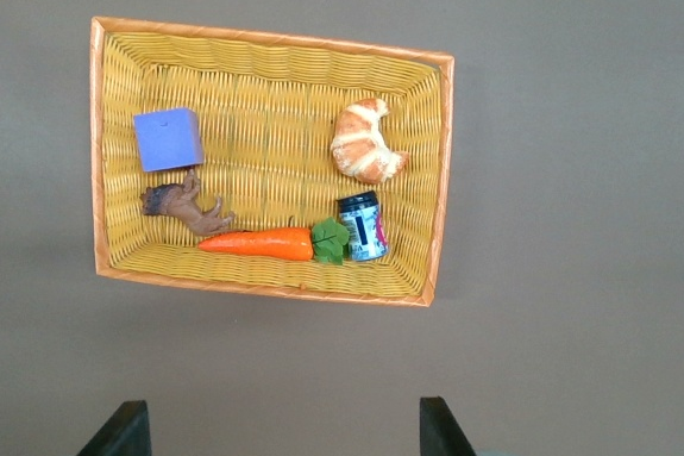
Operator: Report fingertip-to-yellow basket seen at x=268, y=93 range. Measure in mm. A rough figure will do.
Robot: approximately 449 millimetres
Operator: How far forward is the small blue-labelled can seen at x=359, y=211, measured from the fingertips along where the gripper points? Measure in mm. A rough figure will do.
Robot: approximately 377 millimetres
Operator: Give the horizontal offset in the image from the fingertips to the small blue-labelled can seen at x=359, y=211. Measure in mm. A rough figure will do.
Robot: right by 64 millimetres
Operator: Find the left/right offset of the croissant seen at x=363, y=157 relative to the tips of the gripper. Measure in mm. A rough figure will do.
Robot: right by 67 millimetres
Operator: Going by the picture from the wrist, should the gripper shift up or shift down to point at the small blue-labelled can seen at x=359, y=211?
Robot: up
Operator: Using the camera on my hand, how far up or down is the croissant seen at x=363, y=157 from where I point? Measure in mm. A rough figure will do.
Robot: up by 108 millimetres
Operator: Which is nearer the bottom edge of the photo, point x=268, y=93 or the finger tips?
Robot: the finger tips
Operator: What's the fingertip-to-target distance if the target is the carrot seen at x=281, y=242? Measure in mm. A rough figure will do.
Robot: approximately 390 millimetres
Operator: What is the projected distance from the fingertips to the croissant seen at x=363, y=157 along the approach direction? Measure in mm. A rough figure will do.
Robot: approximately 371 millimetres
